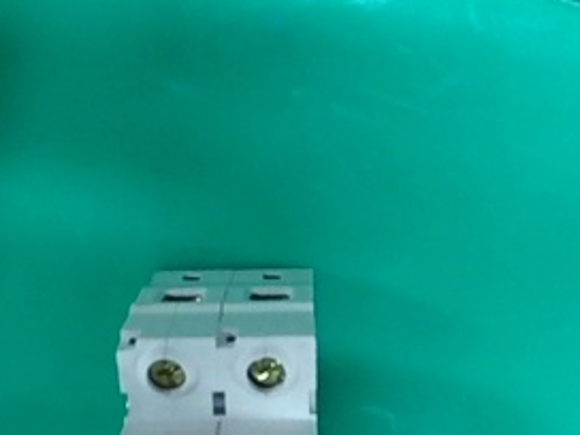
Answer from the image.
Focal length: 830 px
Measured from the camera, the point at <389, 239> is 19 cm away.
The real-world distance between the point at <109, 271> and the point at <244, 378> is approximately 5 cm.
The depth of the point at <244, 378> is 15 cm.
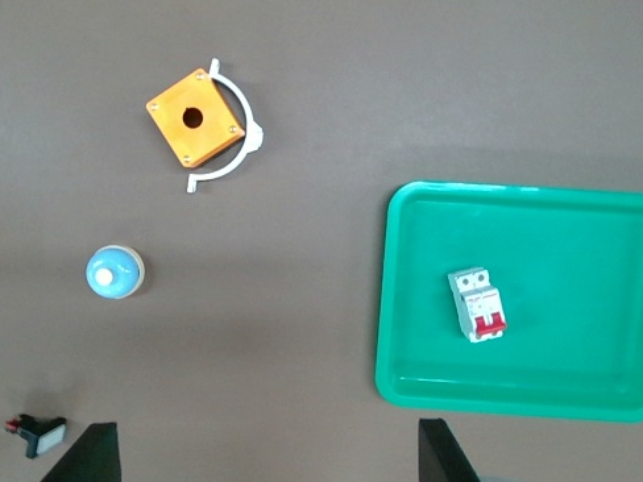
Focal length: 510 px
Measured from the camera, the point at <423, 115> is 59 cm away.
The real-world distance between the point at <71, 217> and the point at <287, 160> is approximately 27 cm.
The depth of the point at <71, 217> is 60 cm.
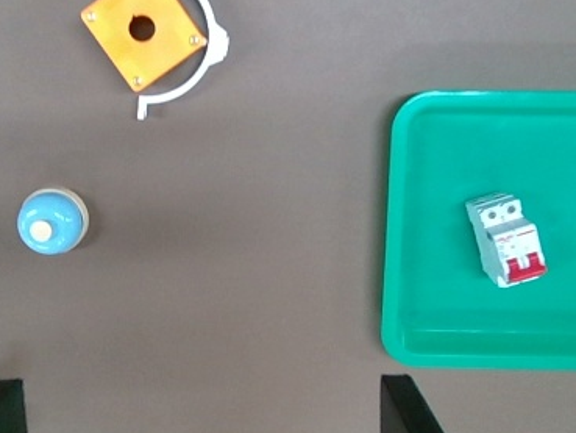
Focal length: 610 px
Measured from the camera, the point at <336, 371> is 63 cm away.
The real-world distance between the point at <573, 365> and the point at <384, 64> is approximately 34 cm.
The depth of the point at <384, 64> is 55 cm.
